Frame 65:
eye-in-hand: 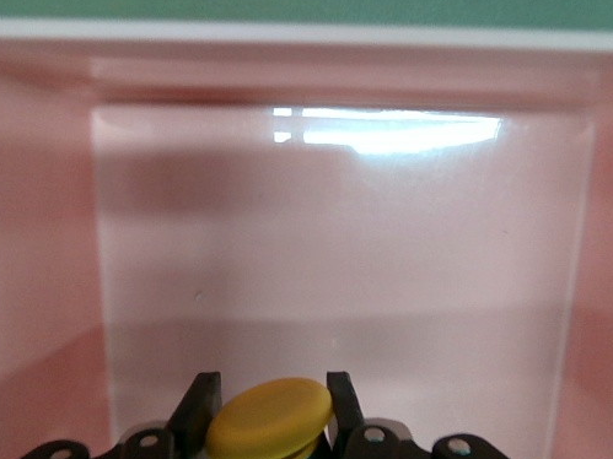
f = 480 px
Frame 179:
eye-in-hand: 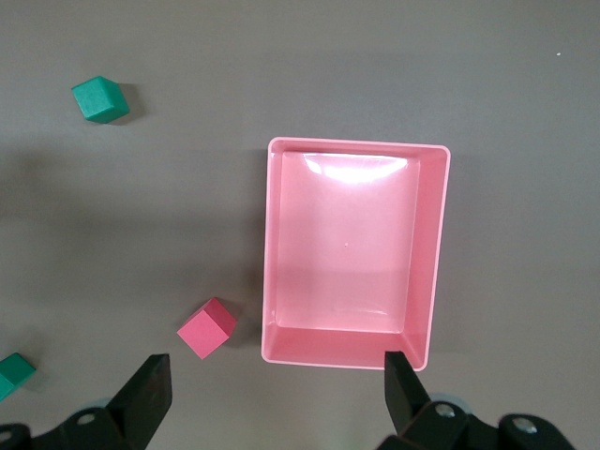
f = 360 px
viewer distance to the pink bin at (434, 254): 50.3 centimeters
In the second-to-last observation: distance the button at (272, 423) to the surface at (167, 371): 11.3 centimeters
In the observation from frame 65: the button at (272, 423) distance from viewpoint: 13.2 centimeters
